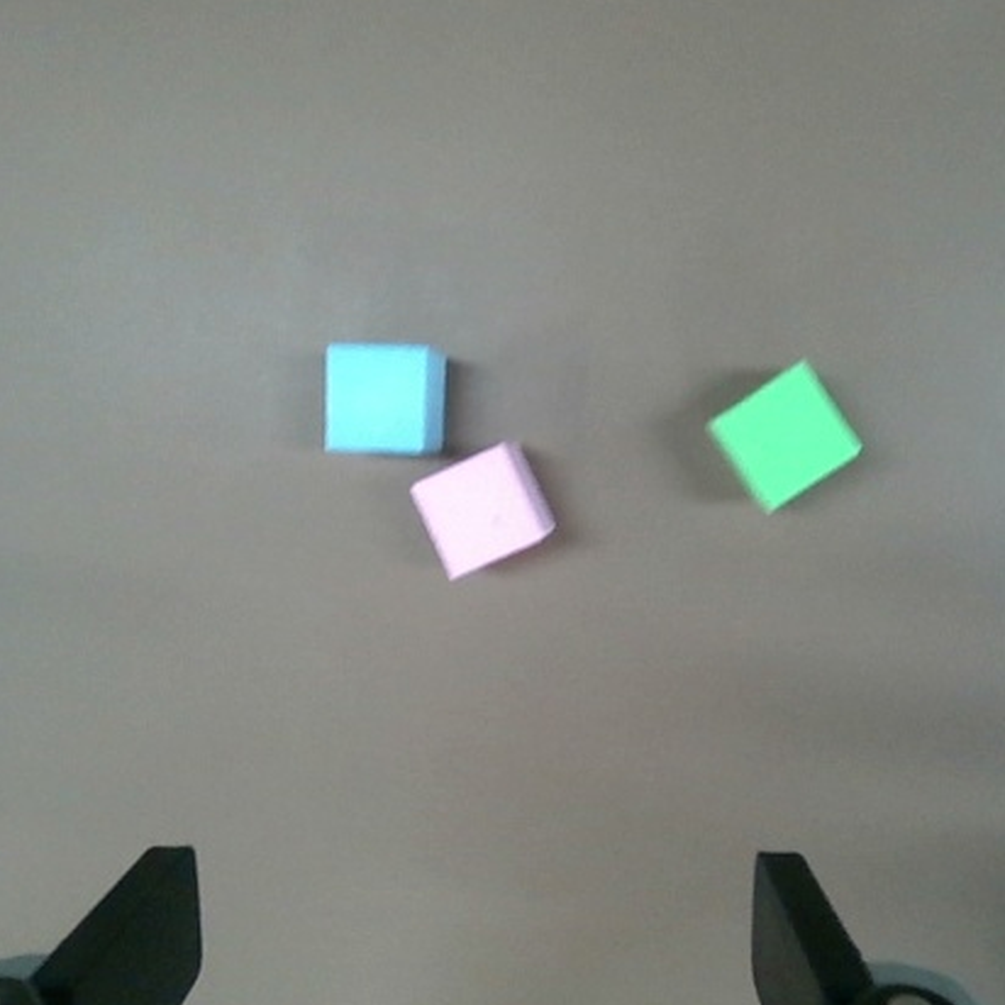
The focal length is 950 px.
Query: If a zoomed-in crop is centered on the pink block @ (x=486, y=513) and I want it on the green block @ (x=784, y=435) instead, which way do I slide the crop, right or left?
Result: right
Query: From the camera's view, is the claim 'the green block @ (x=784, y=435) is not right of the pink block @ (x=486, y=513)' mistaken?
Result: yes
